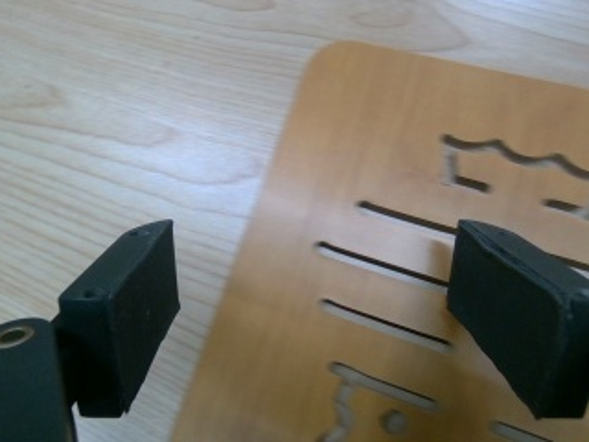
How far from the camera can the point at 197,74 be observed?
0.137 meters

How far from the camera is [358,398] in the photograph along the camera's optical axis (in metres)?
0.107

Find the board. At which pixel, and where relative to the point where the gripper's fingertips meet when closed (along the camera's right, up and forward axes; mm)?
(310, 312), offset (0, -17, 1)

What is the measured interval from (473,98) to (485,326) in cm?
7.4

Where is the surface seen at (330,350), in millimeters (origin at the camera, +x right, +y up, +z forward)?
(10, -36, 110)

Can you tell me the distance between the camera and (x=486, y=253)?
3.14 inches

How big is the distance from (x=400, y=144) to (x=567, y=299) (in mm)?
71

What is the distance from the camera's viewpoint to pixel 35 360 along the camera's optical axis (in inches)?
2.20

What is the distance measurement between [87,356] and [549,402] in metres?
0.077

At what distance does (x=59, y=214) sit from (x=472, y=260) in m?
0.125

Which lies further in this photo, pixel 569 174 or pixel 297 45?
pixel 297 45

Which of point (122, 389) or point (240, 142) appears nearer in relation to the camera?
point (122, 389)

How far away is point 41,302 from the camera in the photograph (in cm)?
12.4

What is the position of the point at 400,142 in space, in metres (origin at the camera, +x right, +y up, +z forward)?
(0.032, 0.024, 0.123)

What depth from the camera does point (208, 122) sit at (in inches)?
5.21

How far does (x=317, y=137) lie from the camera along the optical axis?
0.416 ft

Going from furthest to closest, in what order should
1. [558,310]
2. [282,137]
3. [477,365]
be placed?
[282,137], [477,365], [558,310]

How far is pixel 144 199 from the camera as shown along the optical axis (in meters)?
0.128
